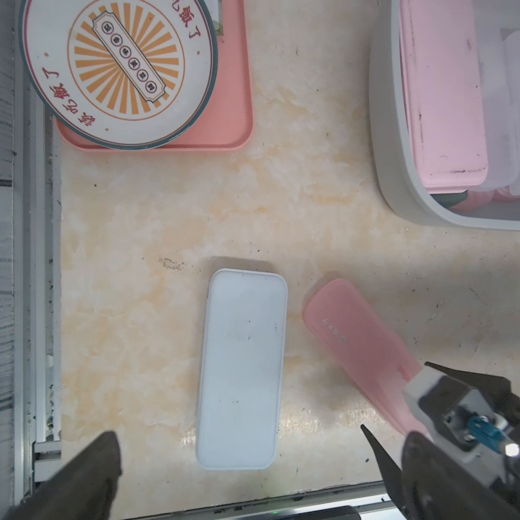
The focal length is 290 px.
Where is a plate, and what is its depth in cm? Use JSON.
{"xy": [122, 62], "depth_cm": 32.8}
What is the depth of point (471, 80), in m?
0.304
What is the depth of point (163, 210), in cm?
34.0
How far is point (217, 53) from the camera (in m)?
0.325
